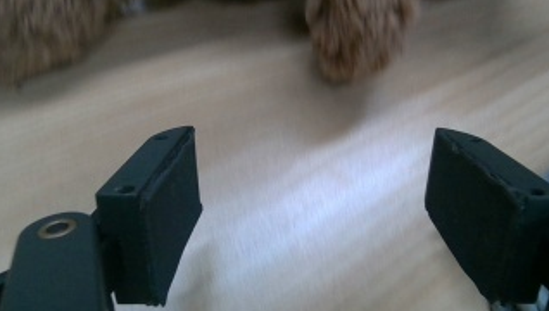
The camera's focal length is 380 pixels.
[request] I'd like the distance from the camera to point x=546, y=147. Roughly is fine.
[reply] About 17 cm.
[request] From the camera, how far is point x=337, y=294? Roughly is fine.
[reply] About 13 cm.
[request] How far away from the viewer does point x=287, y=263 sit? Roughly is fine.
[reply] About 13 cm.
